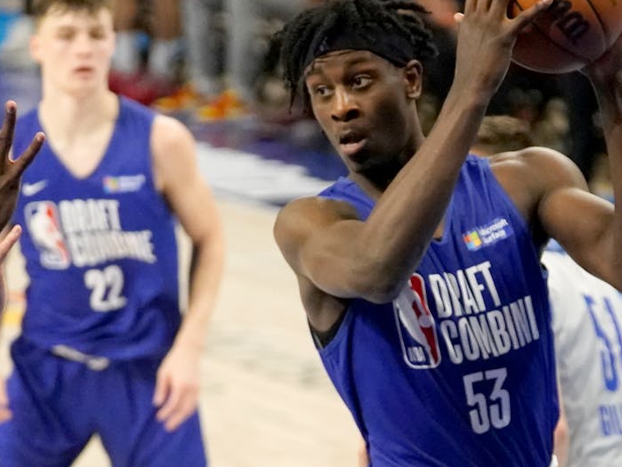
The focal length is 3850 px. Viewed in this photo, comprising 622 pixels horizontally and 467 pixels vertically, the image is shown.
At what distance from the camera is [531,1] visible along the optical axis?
6.46 m

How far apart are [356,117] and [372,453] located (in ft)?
2.25

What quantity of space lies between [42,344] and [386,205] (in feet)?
16.1

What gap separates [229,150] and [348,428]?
397 inches

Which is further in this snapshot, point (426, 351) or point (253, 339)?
point (253, 339)

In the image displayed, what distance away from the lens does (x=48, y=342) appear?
36.7 ft

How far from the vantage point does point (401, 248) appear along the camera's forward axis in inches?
251

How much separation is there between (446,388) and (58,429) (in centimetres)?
408

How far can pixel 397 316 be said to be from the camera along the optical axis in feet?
23.4

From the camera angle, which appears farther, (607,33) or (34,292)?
(34,292)

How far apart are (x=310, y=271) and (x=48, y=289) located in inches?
177

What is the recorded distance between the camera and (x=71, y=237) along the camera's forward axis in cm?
1135

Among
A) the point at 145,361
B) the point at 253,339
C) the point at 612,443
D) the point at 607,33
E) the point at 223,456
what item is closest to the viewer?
the point at 607,33

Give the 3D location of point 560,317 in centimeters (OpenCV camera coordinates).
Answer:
(53, 18, 820)

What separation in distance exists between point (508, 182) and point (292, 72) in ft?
1.54

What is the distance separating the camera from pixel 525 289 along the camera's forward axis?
7280 millimetres

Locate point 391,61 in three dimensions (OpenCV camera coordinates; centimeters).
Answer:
(15, -32, 720)

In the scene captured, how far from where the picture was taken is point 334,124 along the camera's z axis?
7117 mm

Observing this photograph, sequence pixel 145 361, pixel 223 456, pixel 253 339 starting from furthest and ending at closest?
pixel 253 339, pixel 223 456, pixel 145 361

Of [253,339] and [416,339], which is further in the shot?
[253,339]

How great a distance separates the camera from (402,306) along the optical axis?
281 inches

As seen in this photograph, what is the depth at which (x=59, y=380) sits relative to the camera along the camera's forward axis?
36.5 ft

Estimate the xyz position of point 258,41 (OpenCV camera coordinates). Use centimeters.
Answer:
(-37, -136, 2730)
